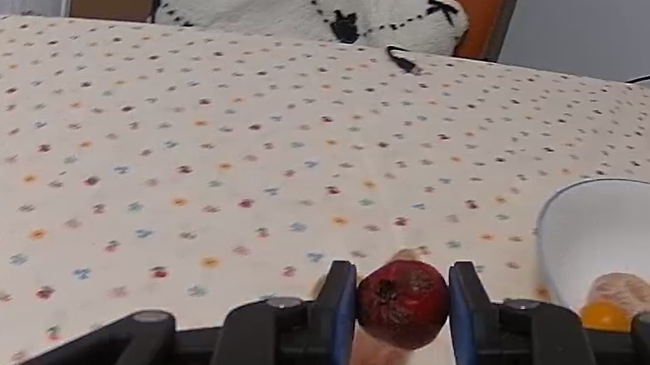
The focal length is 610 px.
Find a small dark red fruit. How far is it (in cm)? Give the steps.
Position in the image: (404, 296)
Edge pixels: (402, 260), (402, 348)
Apparent size = 348 − 260 = 88 px
Actual size ≈ 2.1 cm
Depth = focal length × actual size ÷ apparent size = 610 × 2.1 ÷ 88 = 14.6 cm
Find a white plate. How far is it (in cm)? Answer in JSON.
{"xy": [601, 226], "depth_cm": 35.2}
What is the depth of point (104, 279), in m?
0.246
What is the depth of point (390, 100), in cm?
48.1
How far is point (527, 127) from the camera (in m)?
0.503
